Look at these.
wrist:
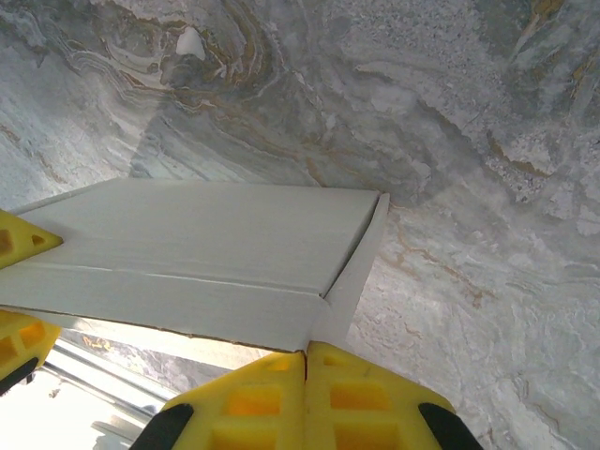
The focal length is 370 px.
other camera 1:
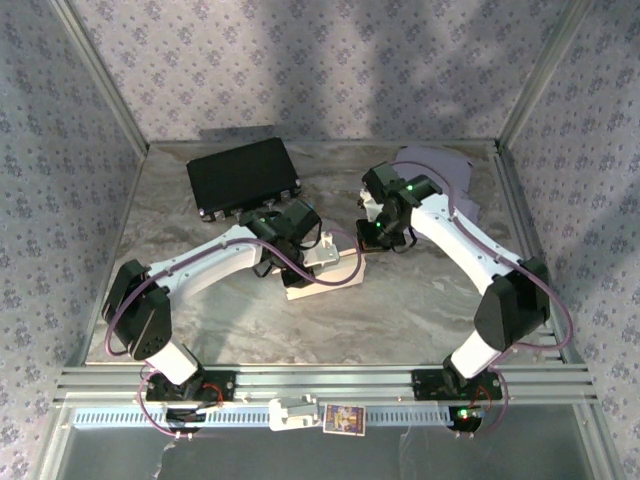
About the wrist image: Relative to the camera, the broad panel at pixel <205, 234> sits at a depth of 16.4 cm.
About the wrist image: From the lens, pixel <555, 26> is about 17.5 cm away.
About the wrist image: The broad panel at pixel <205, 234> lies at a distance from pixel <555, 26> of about 19.4 cm.
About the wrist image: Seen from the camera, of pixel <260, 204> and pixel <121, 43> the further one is pixel <121, 43>.
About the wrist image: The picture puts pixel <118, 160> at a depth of 27.9 cm.
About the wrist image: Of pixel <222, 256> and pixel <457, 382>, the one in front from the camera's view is pixel <222, 256>.
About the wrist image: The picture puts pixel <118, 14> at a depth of 24.3 cm.
